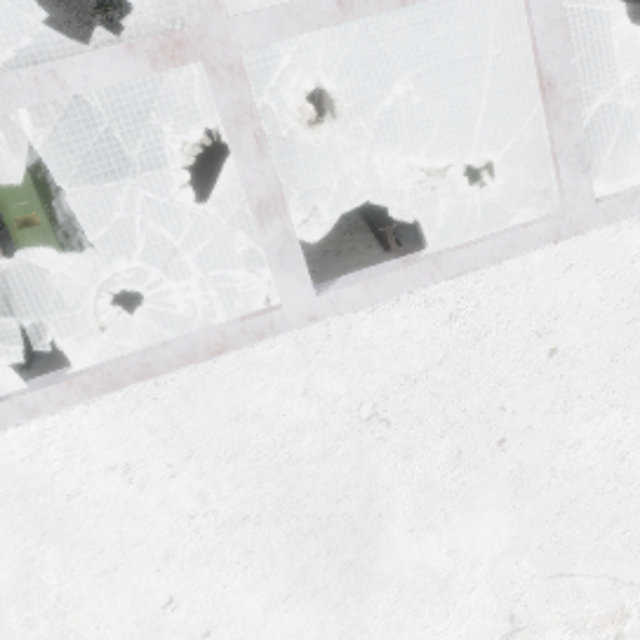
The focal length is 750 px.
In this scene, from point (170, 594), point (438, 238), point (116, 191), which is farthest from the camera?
point (116, 191)

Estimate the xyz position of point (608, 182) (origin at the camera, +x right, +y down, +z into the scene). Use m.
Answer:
(4.17, -1.99, 10.24)

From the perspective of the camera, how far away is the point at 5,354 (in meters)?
10.2

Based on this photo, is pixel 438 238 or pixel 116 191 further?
pixel 116 191

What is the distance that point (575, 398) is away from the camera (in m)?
3.62

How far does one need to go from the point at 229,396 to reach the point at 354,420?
0.56 metres

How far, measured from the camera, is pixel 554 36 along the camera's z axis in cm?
288

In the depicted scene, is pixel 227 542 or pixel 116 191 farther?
pixel 116 191

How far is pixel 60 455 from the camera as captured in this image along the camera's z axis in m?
3.34

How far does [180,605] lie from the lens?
3.74 meters

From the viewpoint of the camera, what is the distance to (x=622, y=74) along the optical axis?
31.6 ft

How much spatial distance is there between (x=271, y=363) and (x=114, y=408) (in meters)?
0.64

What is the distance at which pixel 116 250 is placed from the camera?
13.7 meters

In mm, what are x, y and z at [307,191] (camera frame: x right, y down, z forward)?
(-187, -2430, 13759)

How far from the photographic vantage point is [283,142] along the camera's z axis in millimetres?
17711

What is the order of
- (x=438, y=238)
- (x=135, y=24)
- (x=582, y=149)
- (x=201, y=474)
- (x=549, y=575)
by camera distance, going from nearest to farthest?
(x=582, y=149) → (x=201, y=474) → (x=549, y=575) → (x=438, y=238) → (x=135, y=24)

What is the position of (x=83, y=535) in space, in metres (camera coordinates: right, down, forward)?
(-0.95, 0.84, 3.51)

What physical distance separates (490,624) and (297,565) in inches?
44.1

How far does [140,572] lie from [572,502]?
2047 millimetres

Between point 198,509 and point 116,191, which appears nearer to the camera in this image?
point 198,509

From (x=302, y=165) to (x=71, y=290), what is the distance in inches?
264

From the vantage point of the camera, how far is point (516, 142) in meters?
8.76

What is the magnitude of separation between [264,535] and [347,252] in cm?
733
